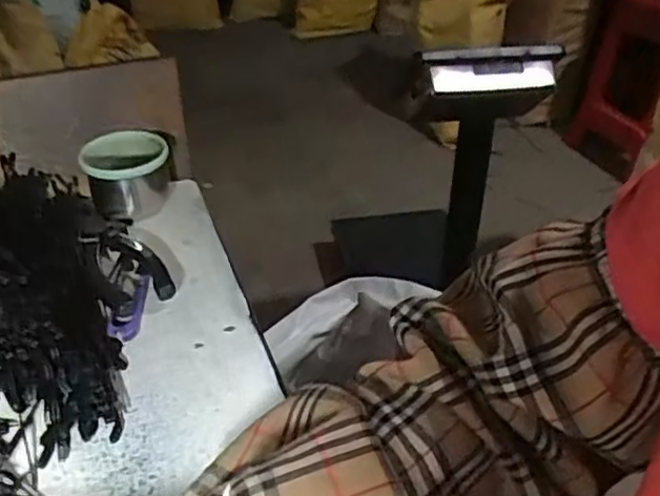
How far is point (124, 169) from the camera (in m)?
0.537
